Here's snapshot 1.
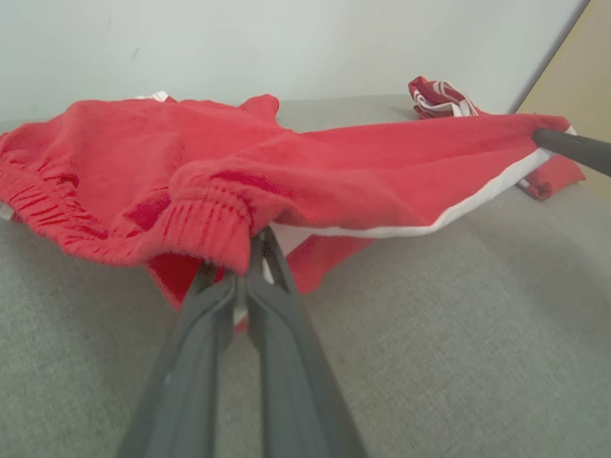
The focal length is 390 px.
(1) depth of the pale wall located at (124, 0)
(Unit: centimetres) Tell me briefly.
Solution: The camera is 39.6 cm from the pale wall located at (124, 0).
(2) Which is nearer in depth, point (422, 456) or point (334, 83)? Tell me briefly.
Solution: Point (422, 456) sits closer.
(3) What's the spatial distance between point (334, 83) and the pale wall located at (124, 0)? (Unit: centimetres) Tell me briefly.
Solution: ~40.3 cm
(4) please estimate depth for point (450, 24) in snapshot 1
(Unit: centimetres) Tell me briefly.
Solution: Around 83.1 cm.
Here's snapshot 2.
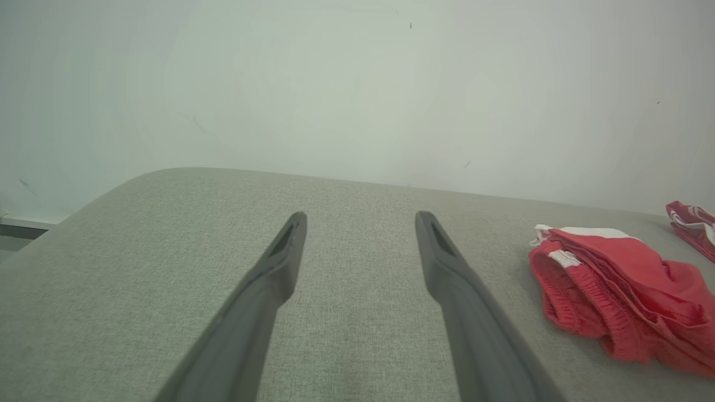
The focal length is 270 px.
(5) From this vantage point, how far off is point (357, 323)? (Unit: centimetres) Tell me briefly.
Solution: About 21.1 cm from the camera.
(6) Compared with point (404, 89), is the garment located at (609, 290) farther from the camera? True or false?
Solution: false
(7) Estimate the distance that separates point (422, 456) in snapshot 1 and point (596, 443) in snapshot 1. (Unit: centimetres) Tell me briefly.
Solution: Looks like 12.4 cm.
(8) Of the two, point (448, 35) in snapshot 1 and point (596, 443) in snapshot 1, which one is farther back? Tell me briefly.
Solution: That would be point (448, 35) in snapshot 1.
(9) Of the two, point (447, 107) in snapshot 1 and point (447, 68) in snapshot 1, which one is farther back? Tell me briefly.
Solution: Point (447, 68) in snapshot 1 is further.
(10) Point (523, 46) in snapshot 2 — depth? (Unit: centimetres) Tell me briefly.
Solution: Approximately 49.7 cm.
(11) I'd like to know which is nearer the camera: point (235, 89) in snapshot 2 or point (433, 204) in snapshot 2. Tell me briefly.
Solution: The closer one is point (433, 204) in snapshot 2.
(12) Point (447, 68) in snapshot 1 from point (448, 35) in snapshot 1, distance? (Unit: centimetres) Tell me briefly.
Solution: About 8.8 cm.
